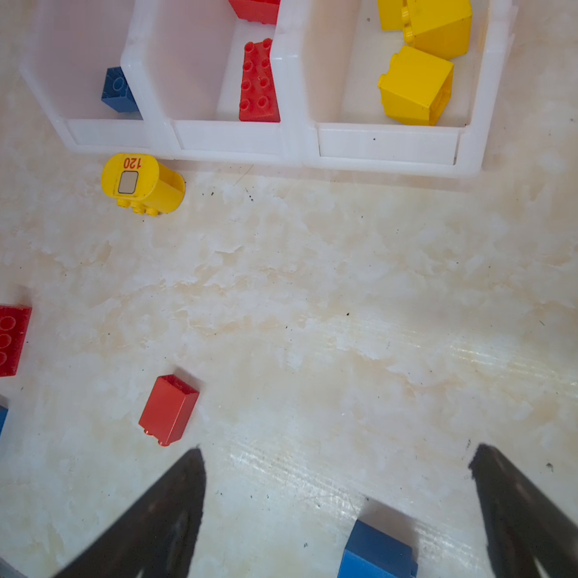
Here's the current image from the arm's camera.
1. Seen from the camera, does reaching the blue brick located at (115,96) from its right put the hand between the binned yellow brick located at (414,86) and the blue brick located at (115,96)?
Yes
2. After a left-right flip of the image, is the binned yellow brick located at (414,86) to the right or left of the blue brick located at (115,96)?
Left
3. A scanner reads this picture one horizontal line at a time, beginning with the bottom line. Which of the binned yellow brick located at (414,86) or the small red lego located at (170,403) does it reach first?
The small red lego
